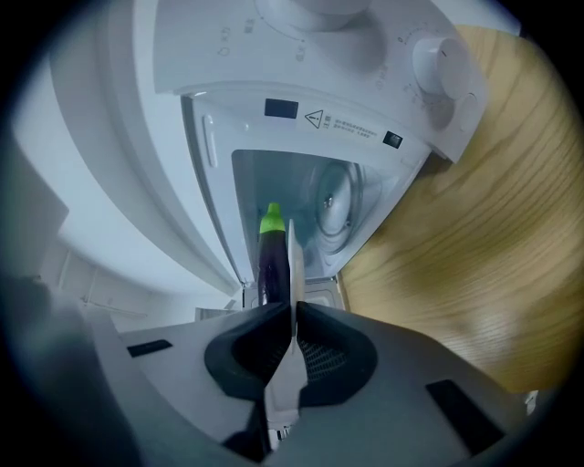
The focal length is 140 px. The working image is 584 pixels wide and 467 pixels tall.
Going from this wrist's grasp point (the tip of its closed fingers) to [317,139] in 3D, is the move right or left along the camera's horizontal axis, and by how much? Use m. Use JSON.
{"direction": "right", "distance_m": 0.026}

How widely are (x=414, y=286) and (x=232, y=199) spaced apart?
264 millimetres

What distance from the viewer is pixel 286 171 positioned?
35.0 cm

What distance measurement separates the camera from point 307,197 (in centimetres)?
43.2

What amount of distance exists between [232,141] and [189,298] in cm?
265.1

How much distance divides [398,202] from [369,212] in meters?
0.055

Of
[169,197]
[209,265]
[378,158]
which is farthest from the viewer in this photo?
[209,265]

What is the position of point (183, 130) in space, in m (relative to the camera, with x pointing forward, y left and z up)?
(0.071, 0.080, 0.074)

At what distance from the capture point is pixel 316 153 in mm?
106

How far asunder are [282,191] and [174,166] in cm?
43.4

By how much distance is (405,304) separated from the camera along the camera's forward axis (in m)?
0.167

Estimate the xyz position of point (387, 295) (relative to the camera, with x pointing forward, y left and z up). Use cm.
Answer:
(20.6, -16.7, -11.4)

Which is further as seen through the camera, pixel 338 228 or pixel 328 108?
pixel 338 228

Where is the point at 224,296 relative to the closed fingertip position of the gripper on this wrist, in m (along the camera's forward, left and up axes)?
(1.853, 1.090, -0.982)

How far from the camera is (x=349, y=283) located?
1.068 ft

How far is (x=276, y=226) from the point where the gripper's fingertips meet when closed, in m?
0.076

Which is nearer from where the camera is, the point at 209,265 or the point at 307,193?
the point at 307,193

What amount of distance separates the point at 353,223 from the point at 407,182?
0.351ft

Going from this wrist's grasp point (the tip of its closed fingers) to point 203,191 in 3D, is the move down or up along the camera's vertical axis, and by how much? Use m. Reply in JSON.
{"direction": "up", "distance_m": 0.091}

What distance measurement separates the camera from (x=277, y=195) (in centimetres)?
41.3

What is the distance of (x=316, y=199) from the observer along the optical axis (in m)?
0.385

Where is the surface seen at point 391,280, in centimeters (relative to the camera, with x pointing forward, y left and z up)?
(20.2, -16.8, -8.3)

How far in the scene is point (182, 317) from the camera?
5.379ft

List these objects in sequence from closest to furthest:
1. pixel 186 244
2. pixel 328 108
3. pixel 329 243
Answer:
pixel 328 108 < pixel 329 243 < pixel 186 244

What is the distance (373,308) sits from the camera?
23.6 cm

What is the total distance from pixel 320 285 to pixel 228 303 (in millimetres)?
2195

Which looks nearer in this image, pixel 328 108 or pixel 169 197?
pixel 328 108
